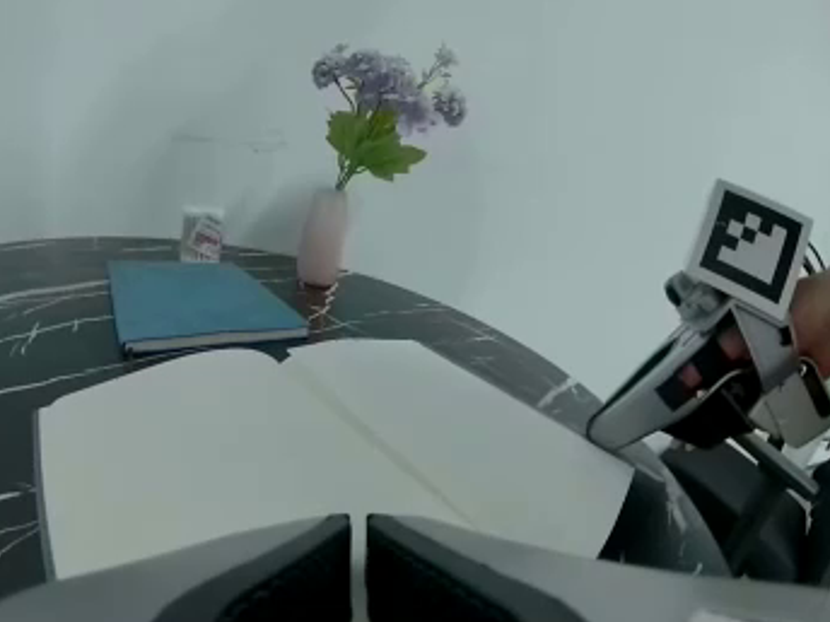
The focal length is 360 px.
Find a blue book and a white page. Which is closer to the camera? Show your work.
Blue book: pixel (172, 307), depth ≈ 28.9 cm
White page: pixel (522, 478), depth ≈ 18.9 cm
Depths: 18.9 < 28.9
Closer to the camera: white page
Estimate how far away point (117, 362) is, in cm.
20.9
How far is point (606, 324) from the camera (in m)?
0.712
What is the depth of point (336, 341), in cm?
31.8
